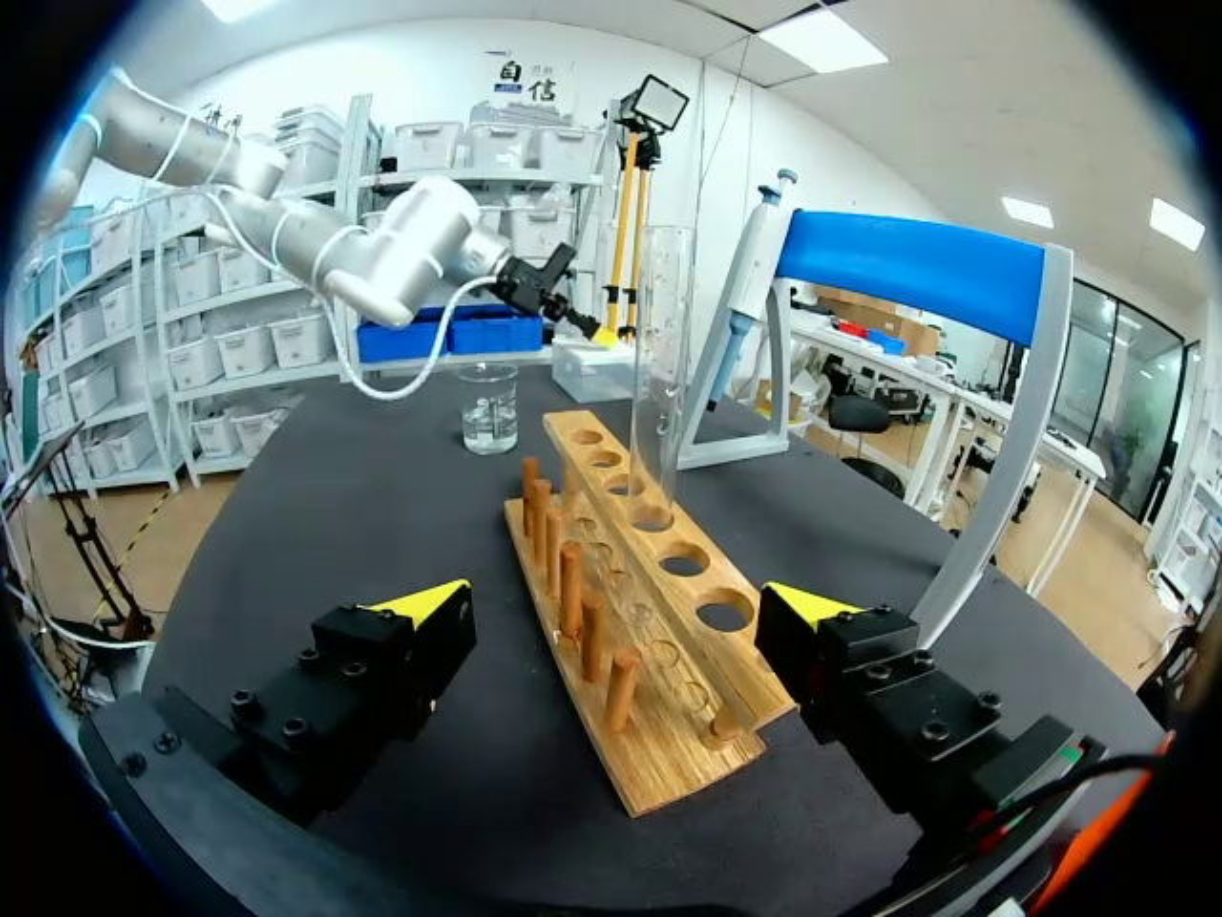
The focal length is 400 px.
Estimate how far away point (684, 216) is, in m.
2.321
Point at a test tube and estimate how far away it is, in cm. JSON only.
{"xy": [663, 319], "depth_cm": 14.4}
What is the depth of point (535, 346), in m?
1.748
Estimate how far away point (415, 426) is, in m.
0.450
